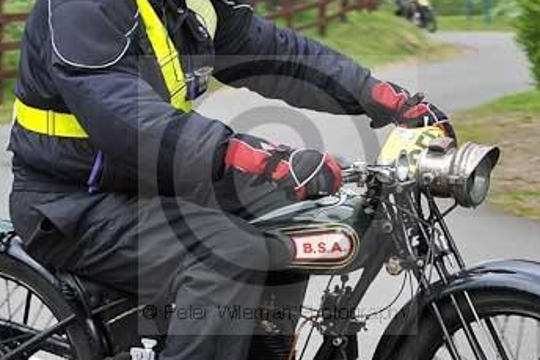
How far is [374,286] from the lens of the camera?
29.2ft

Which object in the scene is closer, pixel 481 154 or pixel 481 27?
pixel 481 154

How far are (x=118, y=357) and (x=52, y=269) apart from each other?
0.34 m

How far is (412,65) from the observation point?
1152 inches

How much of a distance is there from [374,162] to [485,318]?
0.55 m

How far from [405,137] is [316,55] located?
2.32ft

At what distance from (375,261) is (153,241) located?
66 cm

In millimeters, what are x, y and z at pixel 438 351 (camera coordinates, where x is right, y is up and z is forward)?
(498, -505, 5424)

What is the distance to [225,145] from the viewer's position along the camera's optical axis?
5119 millimetres

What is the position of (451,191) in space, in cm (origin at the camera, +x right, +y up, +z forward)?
(51, -3, 515)

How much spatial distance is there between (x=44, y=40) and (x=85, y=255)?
0.65 meters

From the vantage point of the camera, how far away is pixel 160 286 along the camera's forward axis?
17.8ft

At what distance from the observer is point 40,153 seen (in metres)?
5.51

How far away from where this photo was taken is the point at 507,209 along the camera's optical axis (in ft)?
41.9

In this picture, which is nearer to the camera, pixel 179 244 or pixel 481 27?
pixel 179 244

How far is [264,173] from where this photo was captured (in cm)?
501

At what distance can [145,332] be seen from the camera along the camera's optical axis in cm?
561

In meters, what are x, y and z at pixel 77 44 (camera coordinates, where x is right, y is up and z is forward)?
(-0.55, 0.39, 5.26)

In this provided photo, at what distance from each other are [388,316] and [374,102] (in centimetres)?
272

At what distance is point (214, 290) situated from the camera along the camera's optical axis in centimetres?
526
